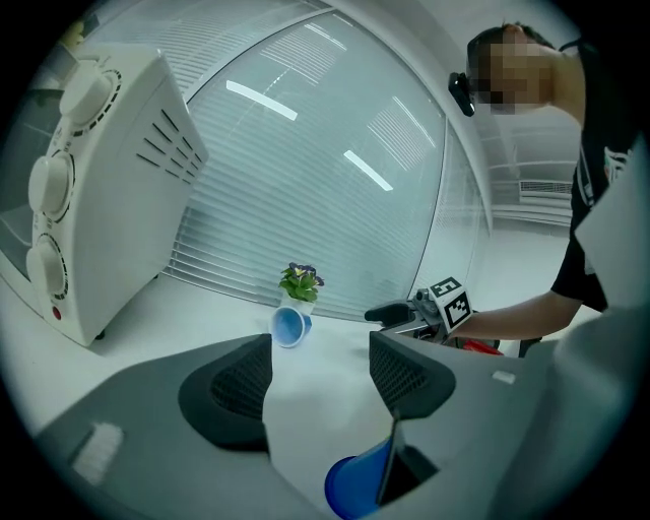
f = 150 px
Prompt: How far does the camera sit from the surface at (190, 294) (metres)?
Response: Roughly 0.259 m.

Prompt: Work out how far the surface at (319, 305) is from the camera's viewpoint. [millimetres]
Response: That's 505 mm.

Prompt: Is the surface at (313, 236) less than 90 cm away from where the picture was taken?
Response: Yes.

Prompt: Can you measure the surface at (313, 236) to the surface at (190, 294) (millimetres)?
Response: I get 350 mm.

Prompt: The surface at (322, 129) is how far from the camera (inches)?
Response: 15.8 in from the camera.

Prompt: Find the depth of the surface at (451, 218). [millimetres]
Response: 880 mm or so.

